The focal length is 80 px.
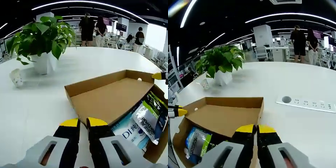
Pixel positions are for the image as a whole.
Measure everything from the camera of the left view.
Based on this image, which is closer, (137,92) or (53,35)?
(137,92)

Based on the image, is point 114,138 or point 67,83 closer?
point 114,138

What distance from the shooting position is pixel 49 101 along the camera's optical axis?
255mm

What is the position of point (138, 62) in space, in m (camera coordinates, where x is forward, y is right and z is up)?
(0.583, 0.515, 0.200)

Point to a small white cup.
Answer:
(16, 77)

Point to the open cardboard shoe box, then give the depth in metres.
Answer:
(110, 97), 0.207 metres

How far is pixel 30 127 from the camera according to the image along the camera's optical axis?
0.555 ft

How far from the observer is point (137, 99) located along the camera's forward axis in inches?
6.64

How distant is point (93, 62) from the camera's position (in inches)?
19.50

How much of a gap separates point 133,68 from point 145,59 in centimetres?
54.5

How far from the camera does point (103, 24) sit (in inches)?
79.52

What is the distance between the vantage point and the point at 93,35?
2.430 metres

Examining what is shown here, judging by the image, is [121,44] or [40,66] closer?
[40,66]

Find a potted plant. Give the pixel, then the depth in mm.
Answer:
[43,41], 240 mm

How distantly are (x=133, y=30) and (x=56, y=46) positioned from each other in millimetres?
6810

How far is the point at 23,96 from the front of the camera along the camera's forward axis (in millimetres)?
258

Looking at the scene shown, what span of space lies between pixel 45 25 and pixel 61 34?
0.166m

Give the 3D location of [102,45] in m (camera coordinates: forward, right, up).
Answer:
(2.549, 0.664, 1.406)

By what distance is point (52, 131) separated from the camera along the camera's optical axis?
175 millimetres

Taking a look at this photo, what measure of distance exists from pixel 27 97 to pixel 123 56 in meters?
0.812
